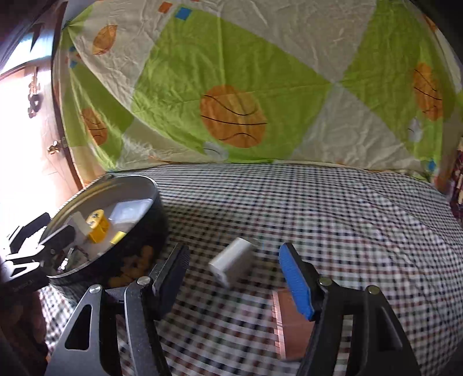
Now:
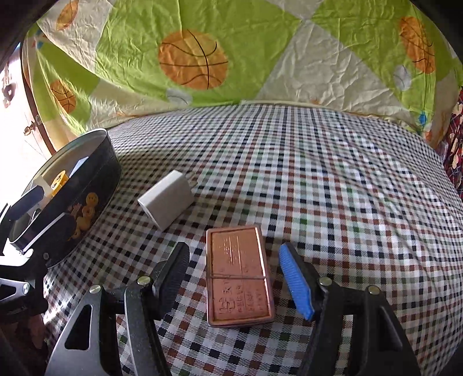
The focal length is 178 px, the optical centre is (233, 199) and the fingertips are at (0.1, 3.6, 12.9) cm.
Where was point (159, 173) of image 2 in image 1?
[212, 233]
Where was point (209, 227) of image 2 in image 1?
[270, 286]
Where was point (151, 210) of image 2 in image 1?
[227, 274]
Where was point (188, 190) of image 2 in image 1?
[250, 254]
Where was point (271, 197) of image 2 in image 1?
[315, 260]
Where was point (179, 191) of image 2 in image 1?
[244, 256]
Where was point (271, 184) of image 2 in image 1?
[314, 248]
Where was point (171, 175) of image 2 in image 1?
[238, 242]
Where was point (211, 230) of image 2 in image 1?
[276, 290]
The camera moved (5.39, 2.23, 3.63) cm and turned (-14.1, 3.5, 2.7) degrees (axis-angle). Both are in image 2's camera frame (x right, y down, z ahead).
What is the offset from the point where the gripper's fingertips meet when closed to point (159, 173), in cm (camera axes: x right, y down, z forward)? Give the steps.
Match in image 1: (212, 233)
Lens distortion: too large to triangulate
Estimated depth ≈ 22.7 cm
Right of the camera ≈ -10.1 cm
Down from the camera ≈ -3.4 cm
Offset = (right, down, depth) - fingertips = (-10.1, -3.4, 22.7) - (0.1, 3.6, 12.9) = (-10.2, -7.0, 9.8) cm
Would the fingertips close on that exact spot? no
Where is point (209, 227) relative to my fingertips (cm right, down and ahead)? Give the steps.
Match in image 1: (270, 286)
Lens distortion: too large to triangulate
Estimated depth ≈ 16.0 cm
Right of the camera = (x - centre x) * depth / focal length = (209 - 233) * 16.0 / 178 = -2.2 cm
Down from the camera = (y - centre y) * depth / focal length = (227 - 199) * 16.0 / 178 = 2.5 cm
Offset = (right, down, depth) - fingertips = (-2.2, 2.5, 16.0) - (0.1, 3.6, 12.9) = (-2.3, -1.1, 3.1) cm
Would the fingertips close on that exact spot? no
